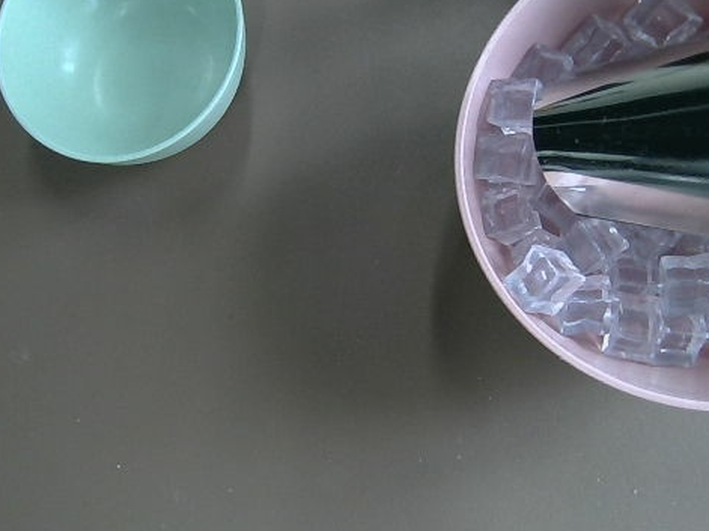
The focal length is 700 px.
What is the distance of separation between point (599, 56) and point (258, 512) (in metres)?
0.286

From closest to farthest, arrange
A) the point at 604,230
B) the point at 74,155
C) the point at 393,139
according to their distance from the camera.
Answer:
the point at 604,230, the point at 74,155, the point at 393,139

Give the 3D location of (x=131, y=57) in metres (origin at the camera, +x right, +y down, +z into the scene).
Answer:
(-0.130, -0.121, 0.405)

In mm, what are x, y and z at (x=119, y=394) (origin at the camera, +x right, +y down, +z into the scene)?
(-132, 73, 390)

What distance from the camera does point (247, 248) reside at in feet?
1.287

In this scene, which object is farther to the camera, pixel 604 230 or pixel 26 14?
pixel 26 14

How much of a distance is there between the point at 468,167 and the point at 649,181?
0.073 meters

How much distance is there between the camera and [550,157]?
0.969 feet

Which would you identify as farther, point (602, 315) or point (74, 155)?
point (74, 155)

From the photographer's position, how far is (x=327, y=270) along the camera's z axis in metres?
0.385

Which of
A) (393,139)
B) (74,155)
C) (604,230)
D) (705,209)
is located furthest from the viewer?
(393,139)

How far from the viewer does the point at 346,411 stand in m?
0.373

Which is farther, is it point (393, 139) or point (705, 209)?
point (393, 139)

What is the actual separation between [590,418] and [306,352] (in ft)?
0.500

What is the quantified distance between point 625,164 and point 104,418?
0.985 feet

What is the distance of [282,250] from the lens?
0.389 meters

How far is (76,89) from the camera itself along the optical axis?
15.58 inches

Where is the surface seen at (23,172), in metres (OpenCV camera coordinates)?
(-0.199, -0.056, 0.415)

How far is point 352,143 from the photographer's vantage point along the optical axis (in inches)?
15.45

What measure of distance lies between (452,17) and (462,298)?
16.0 centimetres

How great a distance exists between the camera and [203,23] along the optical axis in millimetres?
394

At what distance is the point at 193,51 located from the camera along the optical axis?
1.317 feet

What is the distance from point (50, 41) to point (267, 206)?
15.1 cm
